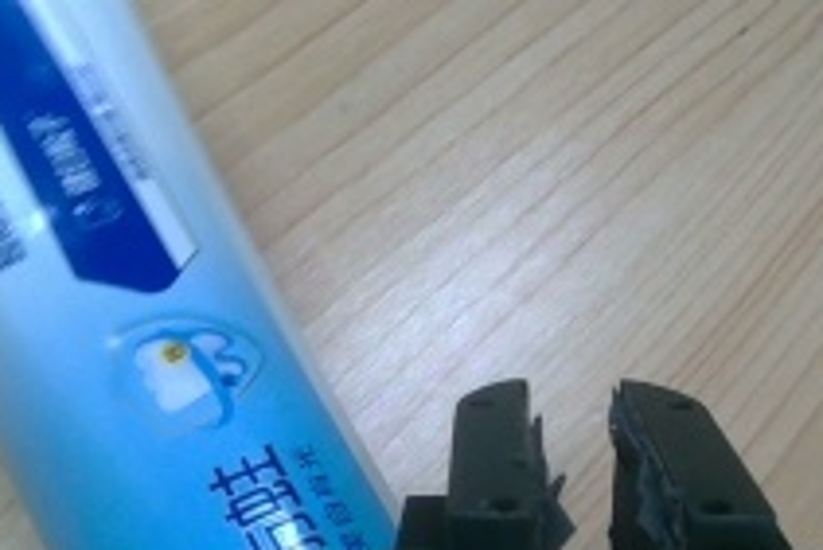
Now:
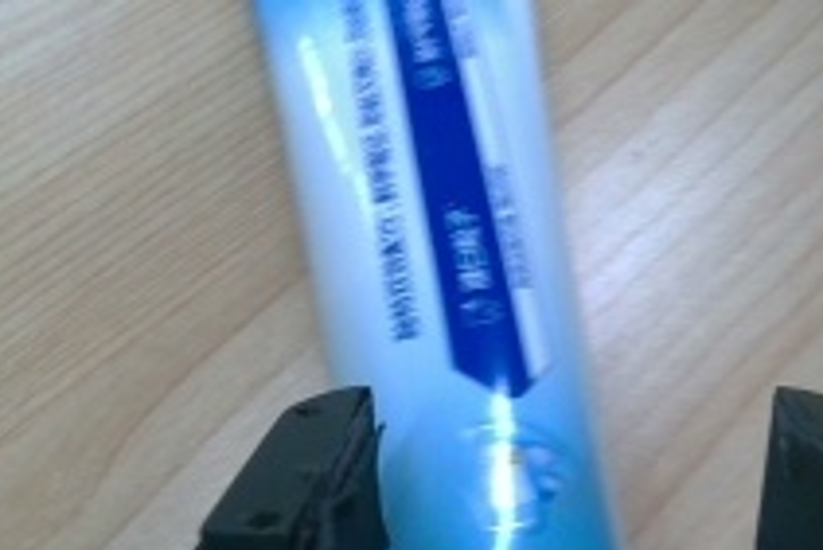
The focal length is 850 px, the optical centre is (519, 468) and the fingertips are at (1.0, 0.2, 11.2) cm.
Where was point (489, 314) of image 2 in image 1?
[107, 212]
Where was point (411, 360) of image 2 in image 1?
[25, 284]
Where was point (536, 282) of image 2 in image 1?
[158, 174]
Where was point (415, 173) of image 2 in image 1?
out of view
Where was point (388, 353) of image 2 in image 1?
out of view
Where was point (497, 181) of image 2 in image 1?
[82, 80]
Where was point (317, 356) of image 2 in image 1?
out of view
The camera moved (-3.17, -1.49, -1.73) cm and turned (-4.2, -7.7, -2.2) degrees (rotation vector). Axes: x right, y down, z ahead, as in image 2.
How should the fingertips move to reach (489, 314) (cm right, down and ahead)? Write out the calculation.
Same point in image 1: (107, 212)
Lens distortion: small
With the camera's turn undone = (107, 212) rotated by (4.2, 7.7, 2.2) degrees = (243, 145)
Parallax in x = 243 - 489 = -246 px
Pixels from centre = 243 - 519 = -276 px
Depth = (focal length · move right - pixels from centre · move ahead) / parallax = (850 · (-3.17) - (-276) · (-1.73)) / (-246) = (-2694.5 - 477.48) / (-246) = -3171.98 / (-246) = 12.9 cm
Right of the camera = (x - centre x) · depth / focal length = (489 - 519) · 12.9 / 850 = -0.5 cm
Down from the camera = (y - centre y) · depth / focal length = (314 - 468) · 12.9 / 850 = -2.3 cm
Offset = (right, down, depth) - fingertips = (-0.5, -2.3, 12.9) - (1.0, 0.2, 11.2) = (-1.5, -2.5, 1.7) cm
Would closing now pinch that exact spot? no
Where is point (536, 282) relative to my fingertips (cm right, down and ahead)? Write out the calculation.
Same point in image 1: (158, 174)
Lens distortion: small
With the camera's turn undone = (158, 174) rotated by (4.2, 7.7, 2.2) degrees = (290, 106)
Parallax in x = 290 - 536 = -246 px
Pixels from centre = 290 - 519 = -229 px
Depth = (focal length · move right - pixels from centre · move ahead) / parallax = (850 · (-3.17) - (-229) · (-1.73)) / (-246) = (-2694.5 - 396.17) / (-246) = -3090.67 / (-246) = 12.6 cm
Right of the camera = (x - centre x) · depth / focal length = (536 - 519) · 12.6 / 850 = 0.3 cm
Down from the camera = (y - centre y) · depth / focal length = (282 - 468) · 12.6 / 850 = -2.8 cm
Offset = (right, down, depth) - fingertips = (0.3, -2.8, 12.6) - (1.0, 0.2, 11.2) = (-0.7, -3.0, 1.4) cm
Would closing now pinch that exact spot? no
